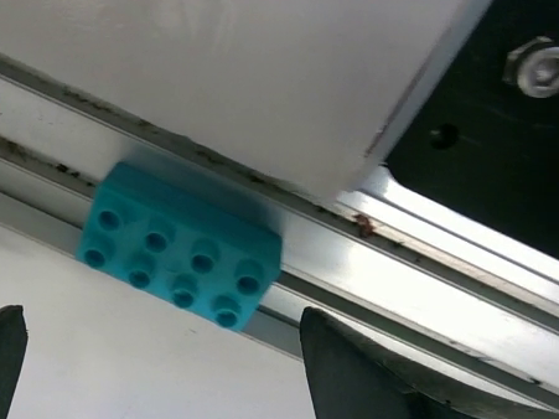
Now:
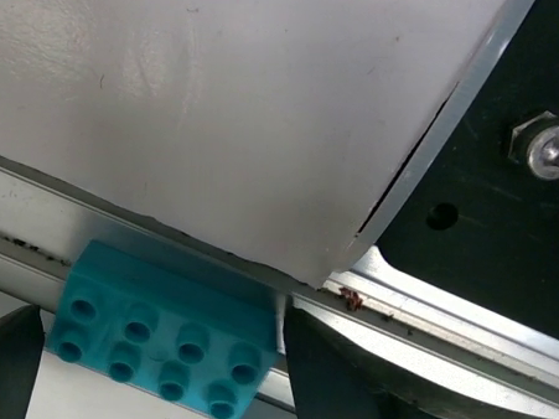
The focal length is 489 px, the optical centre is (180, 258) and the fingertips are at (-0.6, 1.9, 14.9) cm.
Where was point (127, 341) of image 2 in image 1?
[145, 251]
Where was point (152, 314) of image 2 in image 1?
[169, 227]
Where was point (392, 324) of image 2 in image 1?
[401, 250]
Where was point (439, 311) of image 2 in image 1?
[446, 233]
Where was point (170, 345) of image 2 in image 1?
[184, 257]
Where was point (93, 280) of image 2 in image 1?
[119, 195]
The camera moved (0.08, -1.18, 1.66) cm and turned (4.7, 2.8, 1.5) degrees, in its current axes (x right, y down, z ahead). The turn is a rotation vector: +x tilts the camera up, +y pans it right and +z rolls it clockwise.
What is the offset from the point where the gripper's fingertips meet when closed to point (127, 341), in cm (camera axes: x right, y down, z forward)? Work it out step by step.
In image 1: (145, 251)
Lens distortion: small
Corrected for the turn = (145, 251) rotated by (-4.7, -2.8, -1.5) degrees = (121, 292)
Disparity in y = 292 − 341 = -49 px
Pixels from centre = 292 − 258 = 34 px
Depth = (focal length × move down − pixels from centre × move ahead) ÷ disparity = (489 × (-1.18) − 34 × 1.66) ÷ (-49) = (-577.02 − 56.44) ÷ (-49) = -633.46 ÷ (-49) = 12.9 cm
Right of the camera = (x − centre x) × depth ÷ focal length = (127 − 180) × 12.9 ÷ 489 = -1.4 cm
Down from the camera = (y − centre y) × depth ÷ focal length = (341 − 258) × 12.9 ÷ 489 = 2.2 cm
Offset = (right, down, depth) − fingertips = (-1.4, 2.2, 12.9) − (-0.6, 1.9, 14.9) = (-0.8, 0.3, -2.0) cm
Between the fingers? maybe
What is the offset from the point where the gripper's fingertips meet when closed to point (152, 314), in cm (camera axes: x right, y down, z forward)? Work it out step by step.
In image 1: (169, 227)
Lens distortion: small
Corrected for the turn = (169, 227) rotated by (-4.7, -2.8, -1.5) degrees = (145, 268)
Disparity in y = 268 − 314 = -46 px
Pixels from centre = 268 − 258 = 10 px
Depth = (focal length × move down − pixels from centre × move ahead) ÷ disparity = (489 × (-1.18) − 10 × 1.66) ÷ (-46) = (-577.02 − 16.6) ÷ (-46) = -593.62 ÷ (-46) = 12.9 cm
Right of the camera = (x − centre x) × depth ÷ focal length = (152 − 180) × 12.9 ÷ 489 = -0.7 cm
Down from the camera = (y − centre y) × depth ÷ focal length = (314 − 258) × 12.9 ÷ 489 = 1.5 cm
Offset = (right, down, depth) − fingertips = (-0.7, 1.5, 12.9) − (-0.6, 1.9, 14.9) = (-0.1, -0.4, -2.0) cm
Between the fingers? no
